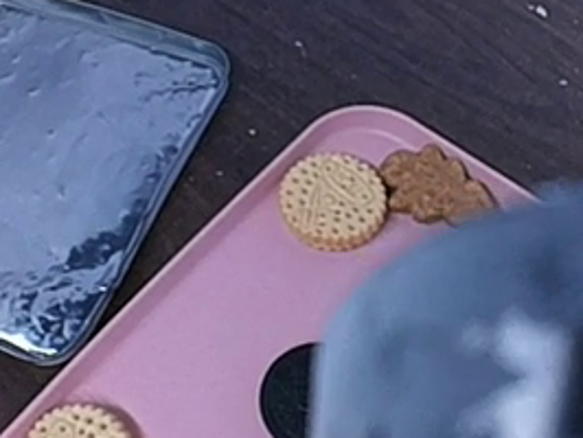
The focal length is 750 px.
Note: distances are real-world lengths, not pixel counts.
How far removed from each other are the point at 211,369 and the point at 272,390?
0.031 metres

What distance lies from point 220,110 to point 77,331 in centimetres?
13.2

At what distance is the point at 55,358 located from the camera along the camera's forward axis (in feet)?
0.999

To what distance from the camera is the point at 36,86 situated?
15.03 inches

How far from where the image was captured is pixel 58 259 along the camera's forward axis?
0.330 m

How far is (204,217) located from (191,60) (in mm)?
94

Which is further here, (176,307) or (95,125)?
(95,125)

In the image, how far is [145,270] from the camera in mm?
329

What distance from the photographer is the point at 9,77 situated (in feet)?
1.265

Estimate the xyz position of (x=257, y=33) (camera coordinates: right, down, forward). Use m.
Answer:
(-0.020, -0.100, 0.398)

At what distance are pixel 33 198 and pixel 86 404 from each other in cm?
10.7

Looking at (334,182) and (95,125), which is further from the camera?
(95,125)

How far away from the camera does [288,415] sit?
0.280m

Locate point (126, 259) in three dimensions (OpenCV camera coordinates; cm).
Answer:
(-7.3, 1.8, 32.6)

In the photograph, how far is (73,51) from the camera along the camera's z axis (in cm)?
39.2

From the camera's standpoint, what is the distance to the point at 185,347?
1.004 ft

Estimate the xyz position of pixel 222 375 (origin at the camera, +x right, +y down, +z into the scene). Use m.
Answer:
(-0.029, 0.063, 0.299)

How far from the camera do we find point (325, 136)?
1.156 ft

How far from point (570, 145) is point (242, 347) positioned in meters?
0.188

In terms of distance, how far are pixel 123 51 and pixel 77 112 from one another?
0.045 m
